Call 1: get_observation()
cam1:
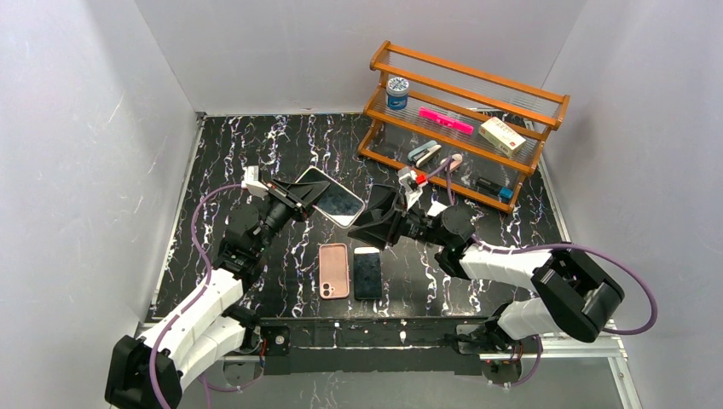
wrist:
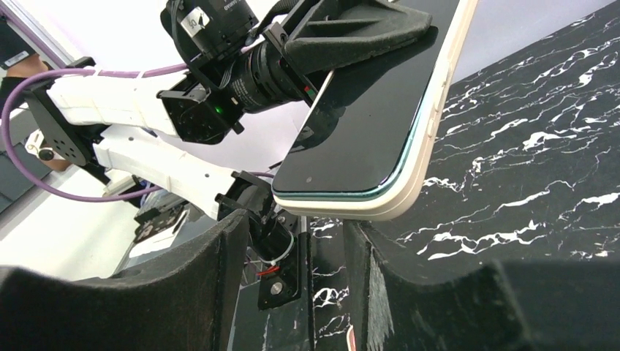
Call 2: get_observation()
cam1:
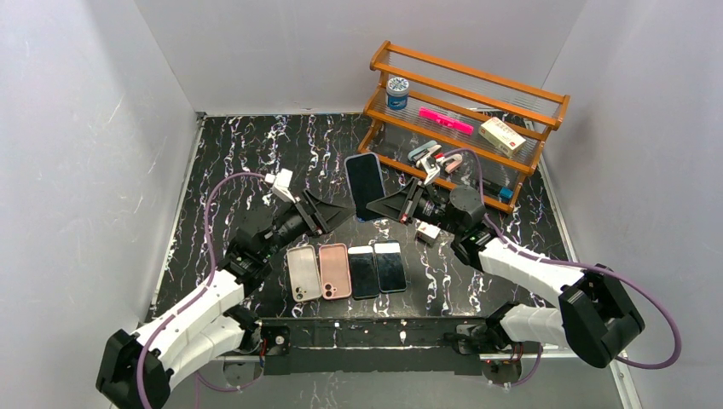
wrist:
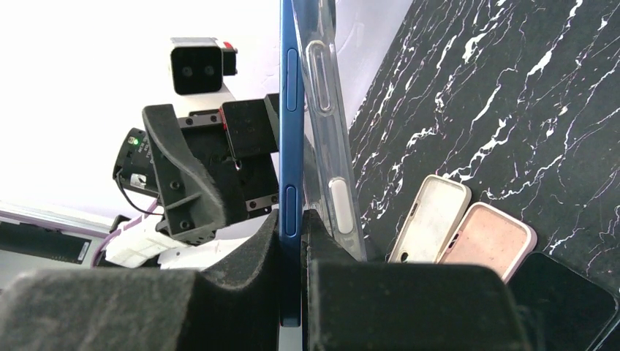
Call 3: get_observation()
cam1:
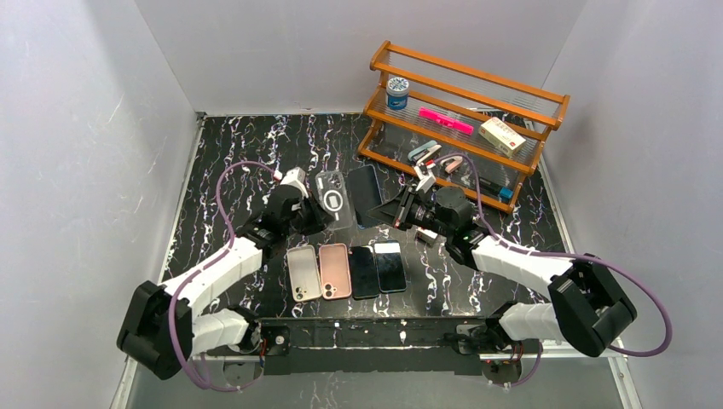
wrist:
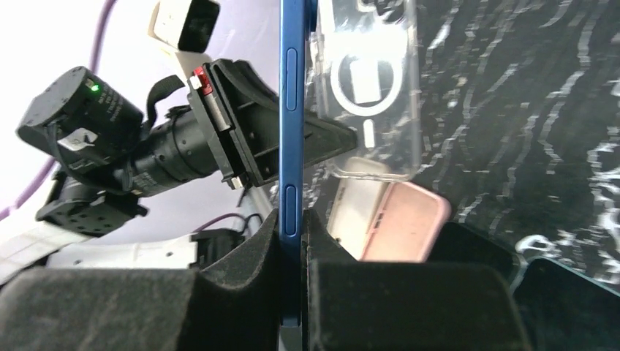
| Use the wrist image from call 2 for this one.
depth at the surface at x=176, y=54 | 249 mm |
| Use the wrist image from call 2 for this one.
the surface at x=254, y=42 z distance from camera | 648 mm |
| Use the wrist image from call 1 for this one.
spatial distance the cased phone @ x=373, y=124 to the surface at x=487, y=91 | 537 mm |
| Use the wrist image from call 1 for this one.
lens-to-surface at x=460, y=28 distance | 138 mm |
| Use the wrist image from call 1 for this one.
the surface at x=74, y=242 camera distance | 1536 mm |
